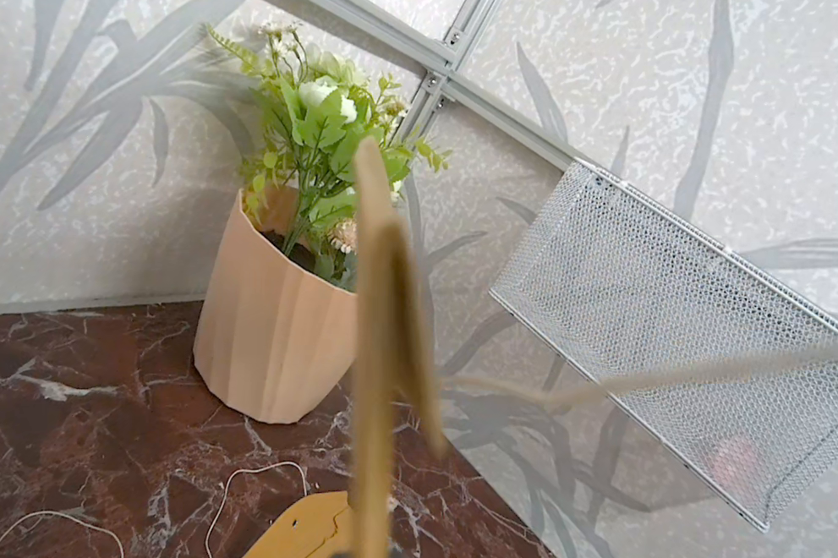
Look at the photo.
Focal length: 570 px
Question: Give me the width of the flower pot, please. Round it.
Answer: 0.16 m

